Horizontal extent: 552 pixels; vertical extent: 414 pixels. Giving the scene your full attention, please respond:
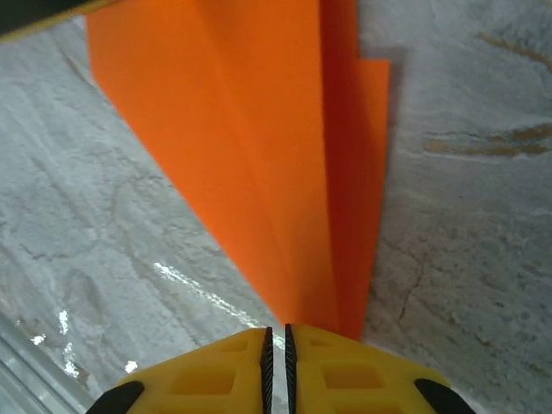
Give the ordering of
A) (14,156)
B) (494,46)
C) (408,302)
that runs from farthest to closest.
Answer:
(14,156)
(408,302)
(494,46)

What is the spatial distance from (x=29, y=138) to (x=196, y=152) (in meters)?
0.102

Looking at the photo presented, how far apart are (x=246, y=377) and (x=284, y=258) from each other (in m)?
0.044

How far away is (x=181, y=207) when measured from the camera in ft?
0.403

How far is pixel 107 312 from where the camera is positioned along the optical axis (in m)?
0.169

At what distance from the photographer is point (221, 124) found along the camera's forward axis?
103mm

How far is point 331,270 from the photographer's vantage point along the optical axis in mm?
97

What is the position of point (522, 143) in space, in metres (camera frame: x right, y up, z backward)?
(0.048, 0.012, -0.069)

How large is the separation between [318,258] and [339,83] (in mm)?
46

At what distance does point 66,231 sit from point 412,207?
156mm

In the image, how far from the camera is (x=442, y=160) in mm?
77

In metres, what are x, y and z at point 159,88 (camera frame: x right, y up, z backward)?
(-0.037, 0.037, -0.112)

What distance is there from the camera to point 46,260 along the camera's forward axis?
187 millimetres

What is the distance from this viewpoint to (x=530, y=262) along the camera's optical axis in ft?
0.243

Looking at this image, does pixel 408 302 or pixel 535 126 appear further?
pixel 408 302

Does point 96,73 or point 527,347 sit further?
point 96,73

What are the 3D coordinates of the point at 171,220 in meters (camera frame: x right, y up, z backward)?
(-0.037, -0.005, -0.127)

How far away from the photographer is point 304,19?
0.266 feet

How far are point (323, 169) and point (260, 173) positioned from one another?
1.9 cm

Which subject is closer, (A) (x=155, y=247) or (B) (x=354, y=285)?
(B) (x=354, y=285)

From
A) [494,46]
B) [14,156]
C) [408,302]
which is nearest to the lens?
[494,46]

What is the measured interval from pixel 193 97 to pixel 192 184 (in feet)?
0.090

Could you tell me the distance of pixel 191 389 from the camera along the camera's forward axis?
70 millimetres
